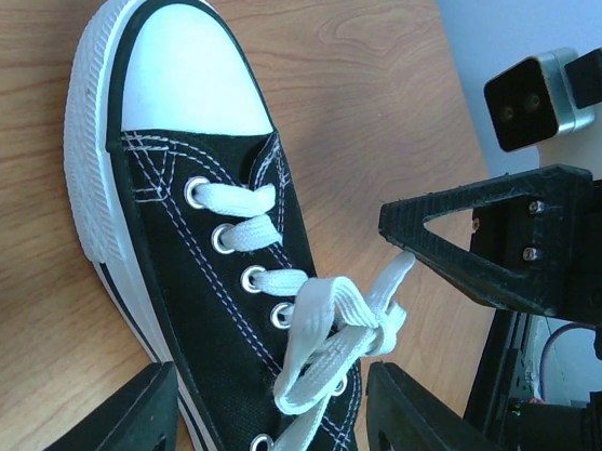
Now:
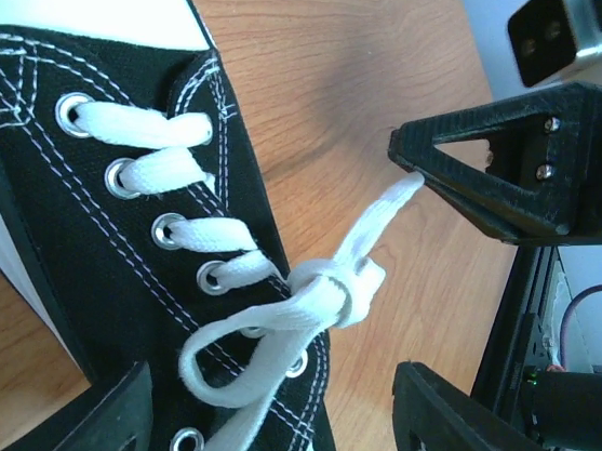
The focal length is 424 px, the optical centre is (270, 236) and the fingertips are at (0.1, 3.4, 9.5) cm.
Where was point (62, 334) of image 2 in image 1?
[174, 356]
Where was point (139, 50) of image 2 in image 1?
[233, 139]
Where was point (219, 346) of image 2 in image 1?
[283, 368]
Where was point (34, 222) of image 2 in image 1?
[163, 271]
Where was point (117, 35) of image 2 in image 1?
[219, 129]
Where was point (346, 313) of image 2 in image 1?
[378, 344]
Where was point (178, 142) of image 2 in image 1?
[261, 210]
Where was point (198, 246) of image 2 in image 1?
[275, 291]
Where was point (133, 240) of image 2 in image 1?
[227, 285]
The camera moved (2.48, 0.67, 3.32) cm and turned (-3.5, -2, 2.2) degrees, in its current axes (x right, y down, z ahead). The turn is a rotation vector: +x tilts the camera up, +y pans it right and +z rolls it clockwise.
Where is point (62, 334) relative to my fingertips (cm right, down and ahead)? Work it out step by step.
Same point in image 1: (174, 356)
Lens distortion: small
Without the rotation = (174, 356) rotated by (3.5, 2, -2.2) degrees = (195, 331)
Parallax in x = 195 - 62 = 133 px
Pixels from centre = 195 - 270 = -75 px
Depth = (focal length × move right - pixels from centre × move ahead) / parallax = (424 × 2.48 - (-75) × 3.32) / 133 = (1051.52 - (-249)) / 133 = 1300.52 / 133 = 9.8 cm
Right of the camera = (x - centre x) × depth / focal length = (62 - 270) × 9.8 / 424 = -4.8 cm
Down from the camera = (y - centre y) × depth / focal length = (334 - 236) × 9.8 / 424 = 2.3 cm
Offset = (right, down, depth) - fingertips = (-4.8, 2.3, 9.8) - (0.1, 3.4, 9.5) = (-4.9, -1.1, 0.3) cm
Between the fingers? maybe
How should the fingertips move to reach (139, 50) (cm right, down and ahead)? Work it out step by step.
Same point in image 1: (233, 139)
Lens distortion: small
Without the rotation = (233, 139) rotated by (3.5, 2, -2.2) degrees = (243, 113)
Parallax in x = 243 - 139 = 104 px
Pixels from centre = 243 - 270 = -27 px
Depth = (focal length × move right - pixels from centre × move ahead) / parallax = (424 × 2.48 - (-27) × 3.32) / 104 = (1051.52 - (-89.64)) / 104 = 1141.16 / 104 = 11.0 cm
Right of the camera = (x - centre x) × depth / focal length = (139 - 270) × 11.0 / 424 = -3.4 cm
Down from the camera = (y - centre y) × depth / focal length = (50 - 236) × 11.0 / 424 = -4.8 cm
Offset = (right, down, depth) - fingertips = (-3.4, -4.8, 11.0) - (0.1, 3.4, 9.5) = (-3.5, -8.2, 1.5) cm
Between the fingers? no
